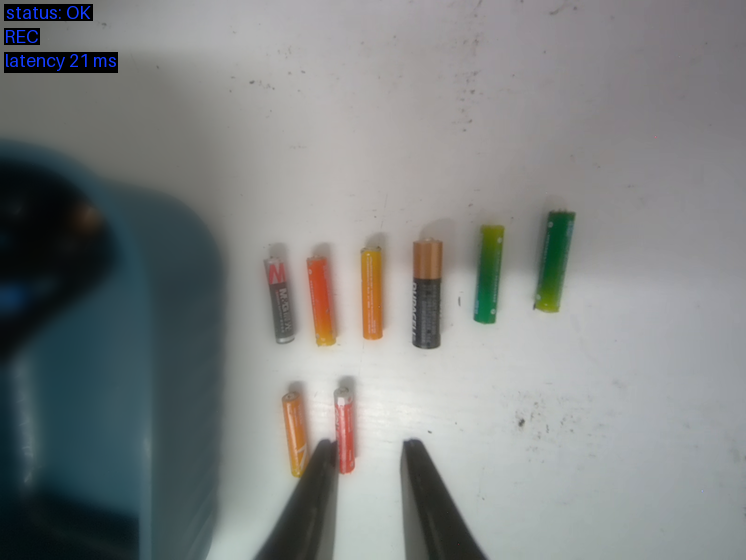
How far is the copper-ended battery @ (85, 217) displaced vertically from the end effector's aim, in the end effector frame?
4.1 centimeters up relative to the gripper axis.

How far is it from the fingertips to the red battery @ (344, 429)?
Around 7.5 centimeters to the red battery @ (344, 429).

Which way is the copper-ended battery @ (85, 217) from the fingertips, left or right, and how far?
Should be 14.6 centimeters left.

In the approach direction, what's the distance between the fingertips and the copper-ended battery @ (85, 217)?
Around 9.7 centimeters to go.

